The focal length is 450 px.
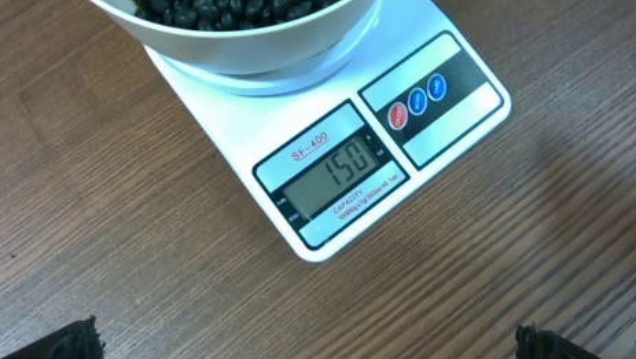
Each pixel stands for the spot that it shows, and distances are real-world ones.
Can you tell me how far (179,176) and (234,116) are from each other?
5.0 cm

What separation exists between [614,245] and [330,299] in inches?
6.57

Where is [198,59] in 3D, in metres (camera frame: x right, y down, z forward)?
(-0.052, -0.052, 0.194)

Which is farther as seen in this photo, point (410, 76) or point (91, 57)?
point (91, 57)

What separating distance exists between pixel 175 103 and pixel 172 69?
2.6 cm

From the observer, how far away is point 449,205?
0.845ft

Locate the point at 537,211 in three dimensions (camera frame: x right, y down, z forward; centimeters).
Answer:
(12.8, 1.8, 25.7)

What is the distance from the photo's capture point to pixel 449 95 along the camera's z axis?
0.830 feet

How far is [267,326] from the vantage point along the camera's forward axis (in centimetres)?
23.9

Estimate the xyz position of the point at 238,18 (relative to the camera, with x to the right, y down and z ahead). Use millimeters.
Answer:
(-39, -79, 220)

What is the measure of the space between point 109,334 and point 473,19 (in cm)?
28.7

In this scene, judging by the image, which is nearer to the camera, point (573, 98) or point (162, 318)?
point (162, 318)

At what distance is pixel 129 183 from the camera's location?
0.846 feet

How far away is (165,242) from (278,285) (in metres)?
0.068

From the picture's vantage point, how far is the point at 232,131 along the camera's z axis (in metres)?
0.242

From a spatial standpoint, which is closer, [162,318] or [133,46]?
[162,318]

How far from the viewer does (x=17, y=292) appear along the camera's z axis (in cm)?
24.1

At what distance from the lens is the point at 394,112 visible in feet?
0.816

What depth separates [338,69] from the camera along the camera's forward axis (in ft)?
0.823

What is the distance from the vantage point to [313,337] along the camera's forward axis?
23.8 centimetres

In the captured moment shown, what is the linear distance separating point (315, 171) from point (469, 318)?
0.383 ft
